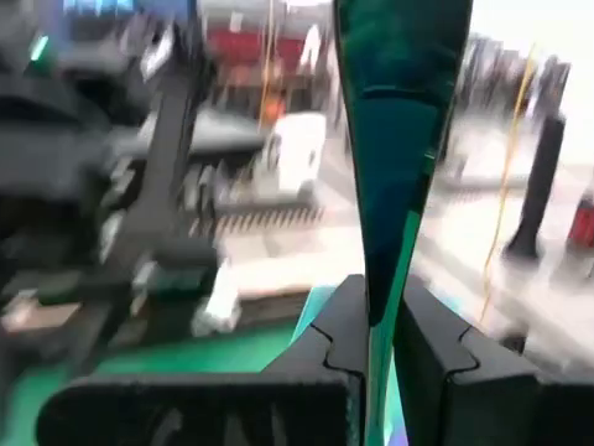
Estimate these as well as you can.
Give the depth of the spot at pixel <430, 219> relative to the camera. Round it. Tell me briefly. 3.1 m from the camera.
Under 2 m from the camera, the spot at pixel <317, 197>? nope
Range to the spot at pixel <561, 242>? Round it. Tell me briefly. 2.9 m or so.
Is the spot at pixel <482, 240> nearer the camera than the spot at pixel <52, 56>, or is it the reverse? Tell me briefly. Closer: the spot at pixel <52, 56>
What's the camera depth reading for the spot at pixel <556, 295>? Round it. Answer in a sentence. It's about 2.2 m away.
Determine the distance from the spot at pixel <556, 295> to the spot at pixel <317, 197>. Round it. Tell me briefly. ~2.0 m
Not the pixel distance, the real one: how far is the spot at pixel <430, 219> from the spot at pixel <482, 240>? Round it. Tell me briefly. Roughly 0.5 m in a straight line.
